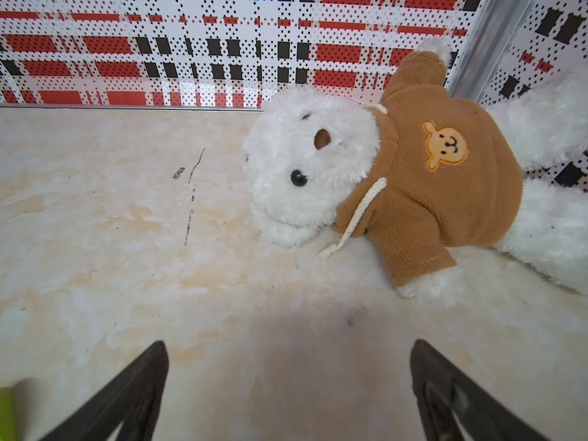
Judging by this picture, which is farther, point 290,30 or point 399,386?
point 290,30

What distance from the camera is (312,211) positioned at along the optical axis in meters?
0.205

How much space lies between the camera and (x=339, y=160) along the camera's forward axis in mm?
177

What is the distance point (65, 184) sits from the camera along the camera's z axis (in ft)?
0.857

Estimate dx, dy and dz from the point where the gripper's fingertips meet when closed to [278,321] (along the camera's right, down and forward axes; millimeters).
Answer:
(-8, 20, 88)

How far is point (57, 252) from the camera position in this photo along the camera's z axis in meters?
0.206

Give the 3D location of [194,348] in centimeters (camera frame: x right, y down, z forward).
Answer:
(-6.8, 8.2, 16.7)

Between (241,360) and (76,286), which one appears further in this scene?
(76,286)

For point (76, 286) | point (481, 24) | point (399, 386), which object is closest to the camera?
point (399, 386)

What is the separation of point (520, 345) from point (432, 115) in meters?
0.170

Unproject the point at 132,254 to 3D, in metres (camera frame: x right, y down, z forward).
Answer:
(-0.142, 0.028, 0.210)

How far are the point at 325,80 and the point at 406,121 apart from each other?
27.1 cm

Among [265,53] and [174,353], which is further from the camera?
[265,53]

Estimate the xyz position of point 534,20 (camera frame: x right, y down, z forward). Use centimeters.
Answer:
(29.7, -23.1, 31.7)

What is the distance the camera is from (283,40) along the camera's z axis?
38.2 centimetres

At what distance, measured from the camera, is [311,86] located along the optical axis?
42.7 cm

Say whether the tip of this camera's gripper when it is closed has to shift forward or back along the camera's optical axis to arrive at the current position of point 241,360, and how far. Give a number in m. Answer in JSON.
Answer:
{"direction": "forward", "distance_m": 0.069}

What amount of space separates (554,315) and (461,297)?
68mm

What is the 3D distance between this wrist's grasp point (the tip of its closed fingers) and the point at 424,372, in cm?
5.2

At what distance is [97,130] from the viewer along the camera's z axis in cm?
33.5

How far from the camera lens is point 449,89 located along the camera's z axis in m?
0.417

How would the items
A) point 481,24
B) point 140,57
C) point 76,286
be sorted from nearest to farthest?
point 76,286
point 481,24
point 140,57

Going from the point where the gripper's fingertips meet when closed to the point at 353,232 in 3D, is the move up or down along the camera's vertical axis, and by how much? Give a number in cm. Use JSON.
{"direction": "up", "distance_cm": 4.1}

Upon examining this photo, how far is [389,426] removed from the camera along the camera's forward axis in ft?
0.489

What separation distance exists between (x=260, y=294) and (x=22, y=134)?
0.399 metres

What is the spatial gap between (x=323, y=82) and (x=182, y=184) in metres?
0.294

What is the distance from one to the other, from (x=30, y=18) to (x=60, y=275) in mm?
402
